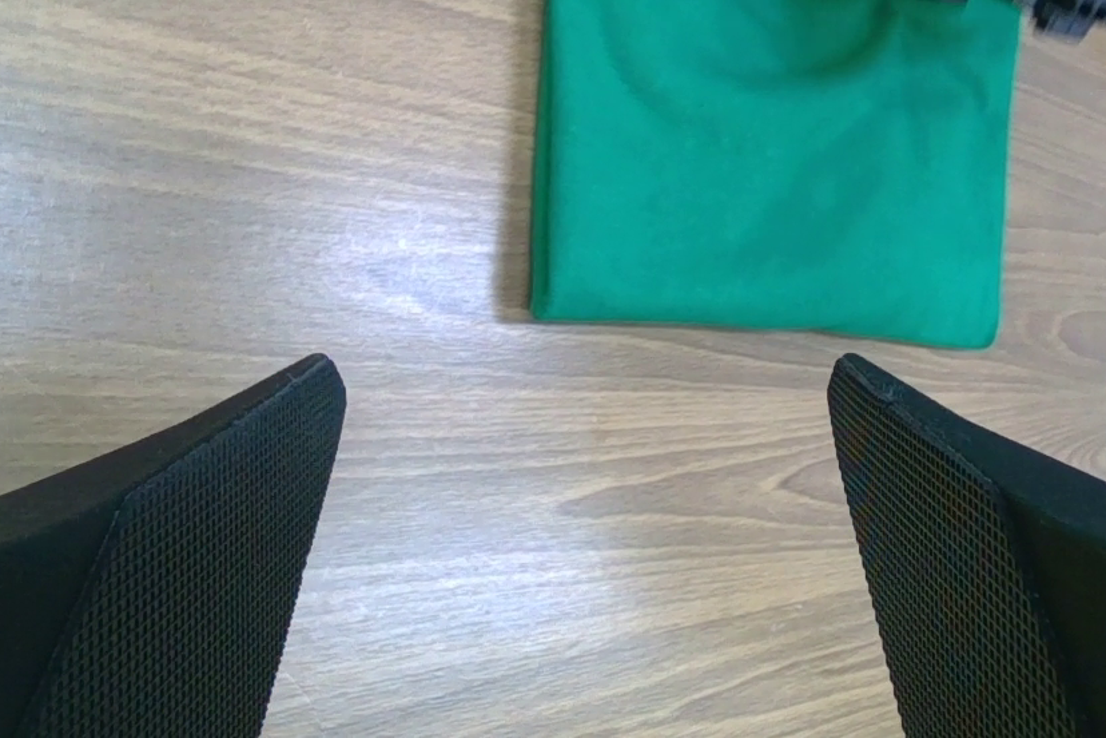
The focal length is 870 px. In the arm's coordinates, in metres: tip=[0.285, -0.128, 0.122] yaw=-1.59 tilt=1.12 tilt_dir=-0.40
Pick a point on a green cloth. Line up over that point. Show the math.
Green cloth: pixel (776, 120)
Going straight down, the gripper lands at: (358, 378)
Offset right in the picture ≈ 0.140 m
Offset up in the picture ≈ 0.090 m
Picture right, in the arm's axes = (cos(yaw), sin(yaw)) = (cos(-1.59), sin(-1.59)) = (-0.019, -1.000)
Picture up, in the arm's axes = (-sin(yaw), cos(yaw)) = (1.000, -0.019)
Move = offset right × picture right + offset up × picture up = 0.140 × (-0.019, -1.000) + 0.090 × (1.000, -0.019) = (0.087, -0.142) m
New position = tip + move = (0.285, -0.128) + (0.087, -0.142) = (0.372, -0.270) m
Length of the move = √(0.087² + (-0.142)²) = 0.167 m
Lined up before the move (within 0.02 m)? 0.167 ≥ 0.02, so no
